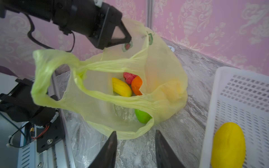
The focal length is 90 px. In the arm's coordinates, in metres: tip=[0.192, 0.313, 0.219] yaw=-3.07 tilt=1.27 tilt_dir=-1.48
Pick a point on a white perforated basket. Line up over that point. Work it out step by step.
White perforated basket: pixel (227, 71)
Going straight down, the gripper lands at: (139, 165)
Gap right in the picture ≈ 0.283 m
Gap up in the picture ≈ 0.196 m
Picture right, in the arm's axes = (cos(yaw), sin(yaw)) = (cos(-3.07), sin(-3.07)) = (-0.997, -0.072)
Picture up, in the arm's axes = (-sin(yaw), cos(yaw)) = (0.072, -0.997)
Move = gap right · picture right + gap up · picture up = 0.283 · (-0.997, -0.072) + 0.196 · (0.072, -0.997) = (-0.268, -0.216) m
Target = tip + move = (0.192, 0.313) + (-0.268, -0.216) = (-0.076, 0.097) m
Length of the move = √((-0.268)² + (-0.216)²) = 0.344 m
Lined up to begin with (within 0.02 m)? 0.344 ≥ 0.02, so no
